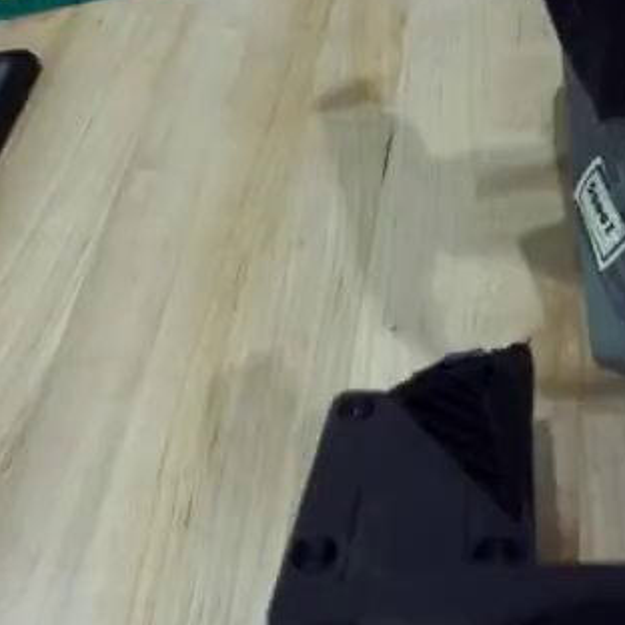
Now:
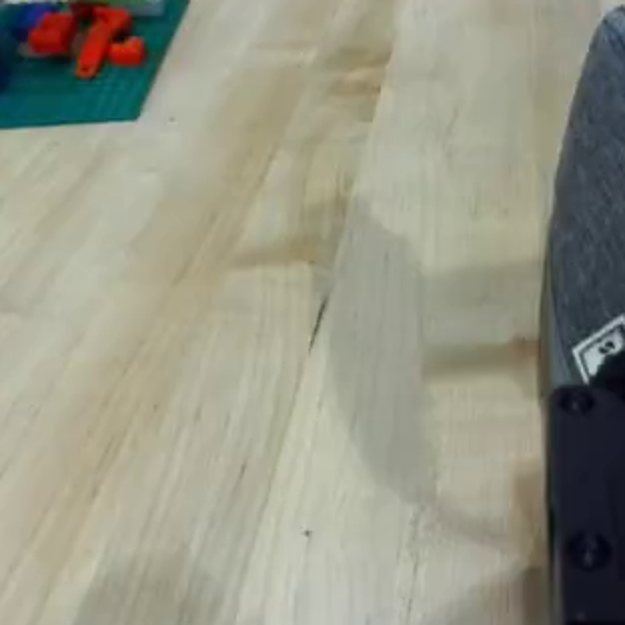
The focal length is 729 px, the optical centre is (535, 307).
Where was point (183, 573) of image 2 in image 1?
[307, 360]
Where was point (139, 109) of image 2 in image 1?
out of view
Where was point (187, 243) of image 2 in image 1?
[271, 93]
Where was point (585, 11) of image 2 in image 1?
out of view
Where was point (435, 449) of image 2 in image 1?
[488, 259]
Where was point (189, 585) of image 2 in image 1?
[312, 368]
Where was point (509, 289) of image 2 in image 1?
[549, 112]
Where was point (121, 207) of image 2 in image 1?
[212, 64]
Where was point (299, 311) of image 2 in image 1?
[370, 147]
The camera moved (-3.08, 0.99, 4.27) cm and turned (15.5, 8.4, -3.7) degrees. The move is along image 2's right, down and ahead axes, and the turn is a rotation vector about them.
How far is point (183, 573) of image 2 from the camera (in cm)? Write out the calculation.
Match in image 1: (307, 360)
Lens distortion: small
With the camera's turn undone = (307, 360) rotated by (-15.5, -8.4, 3.7) degrees = (155, 557)
Parallax in x = 155 − 183 = -28 px
Pixels from centre = 155 − 535 = -380 px
Depth = (focal length × move right − pixels from centre × move ahead) / parallax = (729 × (-3.08) − (-380) × 4.27) / (-28) = (-2245.32 − (-1622.6)) / (-28) = -622.72 / (-28) = 22.2 cm
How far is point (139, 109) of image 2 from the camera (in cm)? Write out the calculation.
Match in image 1: out of view, so can't triangulate
Depth by eye ≈ 40.8 cm
